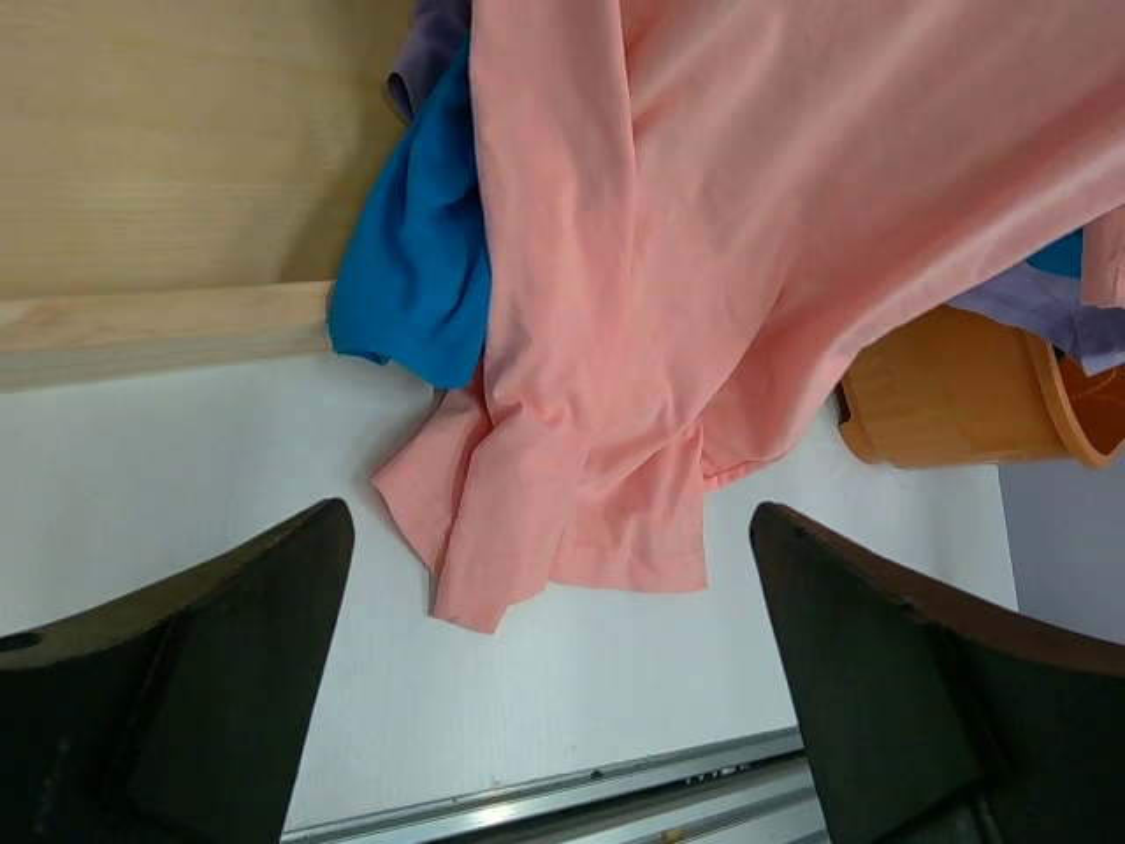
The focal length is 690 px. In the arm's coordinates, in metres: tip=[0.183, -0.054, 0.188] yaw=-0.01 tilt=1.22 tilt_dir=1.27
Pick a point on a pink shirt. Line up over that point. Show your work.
Pink shirt: pixel (580, 526)
Spot straight below the gripper: (293, 557)
Error right in the picture ≈ 0.150 m
Error up in the picture ≈ 0.024 m
Picture right, in the arm's axes = (cos(yaw), sin(yaw)) = (cos(-0.01), sin(-0.01)) = (1.000, -0.010)
Picture up, in the arm's axes = (-sin(yaw), cos(yaw)) = (0.010, 1.000)
Move = error right · picture right + error up · picture up = 0.150 · (1.000, -0.010) + 0.024 · (0.010, 1.000) = (0.150, 0.022) m
New position = tip + move = (0.183, -0.054) + (0.150, 0.022) = (0.333, -0.032) m
Length of the move = √(0.150² + 0.022²) = 0.152 m
Lined up already (within 0.02 m)? 0.152 ≥ 0.02, so no
